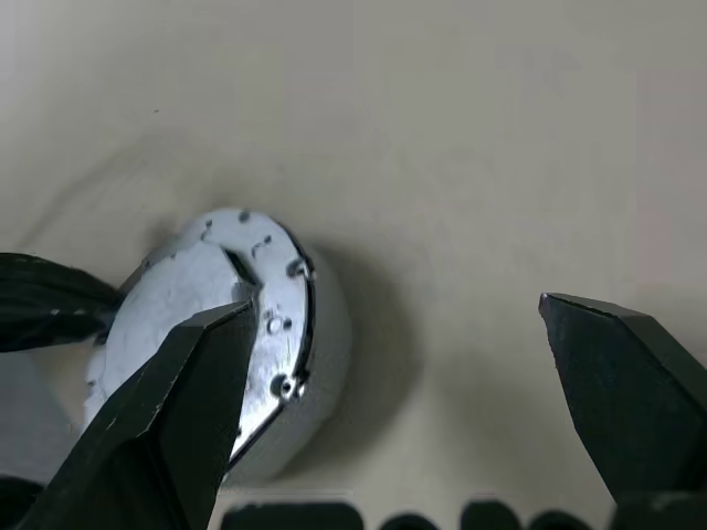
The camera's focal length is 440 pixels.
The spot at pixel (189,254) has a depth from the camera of 141 millimeters.
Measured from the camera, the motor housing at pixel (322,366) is 125 millimeters away.
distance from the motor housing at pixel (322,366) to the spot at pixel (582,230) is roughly 86 millimeters
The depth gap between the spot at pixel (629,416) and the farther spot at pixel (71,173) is 194 millimeters.
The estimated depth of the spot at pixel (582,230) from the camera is 128 millimeters.
